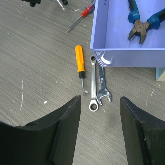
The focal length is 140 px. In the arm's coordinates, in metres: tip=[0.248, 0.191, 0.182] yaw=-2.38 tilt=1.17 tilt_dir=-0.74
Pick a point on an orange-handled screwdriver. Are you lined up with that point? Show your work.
Orange-handled screwdriver: pixel (79, 60)
Where the gripper would land if it went straight down: (114, 111)
Gap right in the picture: about -0.080 m
Gap up in the picture: about 0.123 m
Picture right, in the arm's axes = (cos(yaw), sin(yaw)) = (cos(-2.38), sin(-2.38)) = (-0.724, -0.690)
Picture up, in the arm's axes = (-sin(yaw), cos(yaw)) = (0.690, -0.724)
Move = gap right * picture right + gap up * picture up = -0.080 * (-0.724, -0.690) + 0.123 * (0.690, -0.724) = (0.143, -0.034) m
New position = tip + move = (0.248, 0.191) + (0.143, -0.034) = (0.391, 0.157) m
Distance to move = sqrt(0.143^2 + (-0.034)^2) = 0.147 m
Lined up (within 0.02 m)? 0.147 >= 0.02, so no
